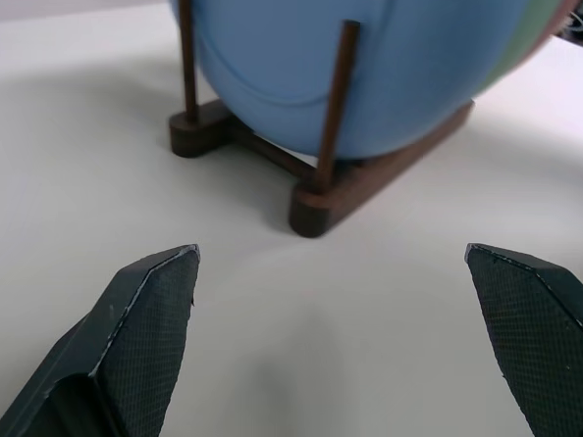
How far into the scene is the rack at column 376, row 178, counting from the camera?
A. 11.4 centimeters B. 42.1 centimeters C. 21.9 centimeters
C
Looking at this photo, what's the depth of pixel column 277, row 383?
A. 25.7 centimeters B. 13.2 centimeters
B
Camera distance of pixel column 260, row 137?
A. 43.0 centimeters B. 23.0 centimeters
B
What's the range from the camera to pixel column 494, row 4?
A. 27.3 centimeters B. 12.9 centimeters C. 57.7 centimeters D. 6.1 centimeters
B
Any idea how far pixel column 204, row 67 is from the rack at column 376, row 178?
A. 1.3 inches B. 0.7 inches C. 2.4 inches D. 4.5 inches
D
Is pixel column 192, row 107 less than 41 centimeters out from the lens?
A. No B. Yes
B
